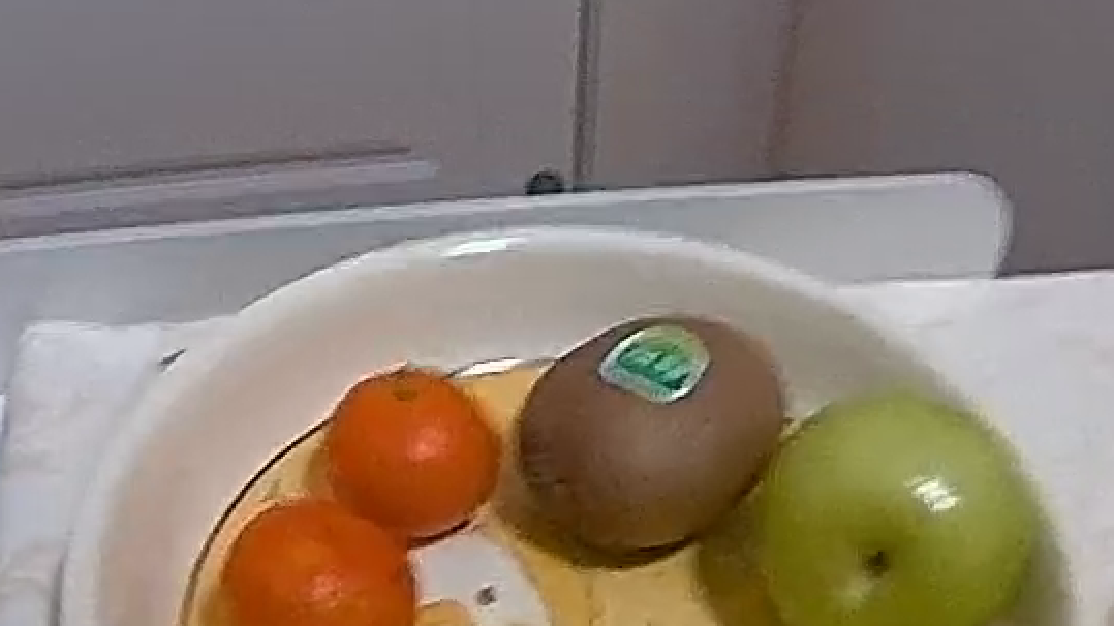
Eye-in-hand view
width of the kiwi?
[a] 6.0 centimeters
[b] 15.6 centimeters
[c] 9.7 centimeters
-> a
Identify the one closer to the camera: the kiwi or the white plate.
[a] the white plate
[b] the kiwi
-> b
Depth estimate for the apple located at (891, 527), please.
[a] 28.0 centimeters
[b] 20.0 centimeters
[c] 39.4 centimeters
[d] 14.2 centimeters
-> a
